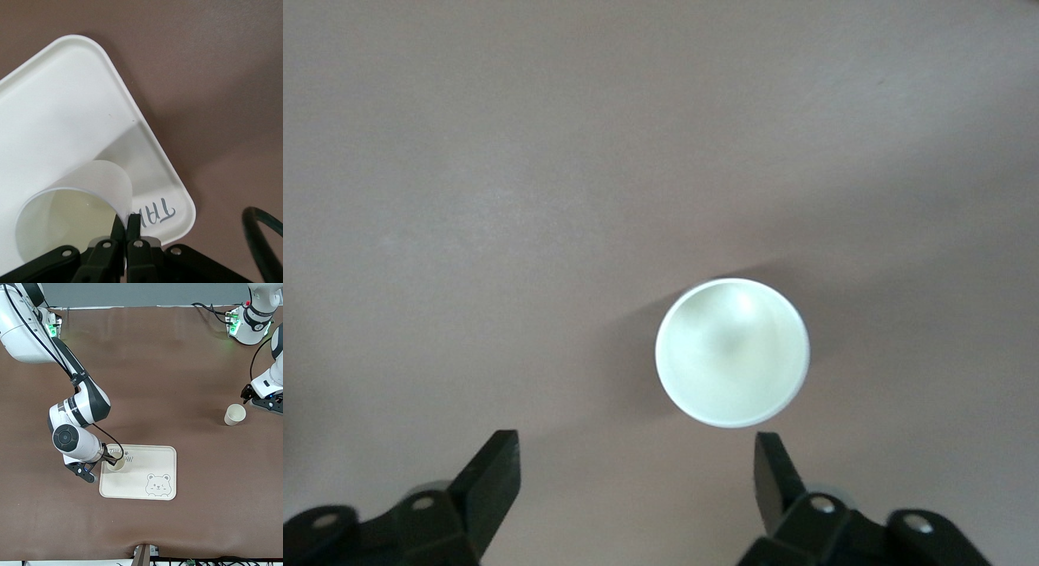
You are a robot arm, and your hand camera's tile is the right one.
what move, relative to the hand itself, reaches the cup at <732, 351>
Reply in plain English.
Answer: Relative to the jaws and in their own frame, the cup at <732, 351> is 0.057 meters right, 0.005 meters up and 0.152 meters forward.
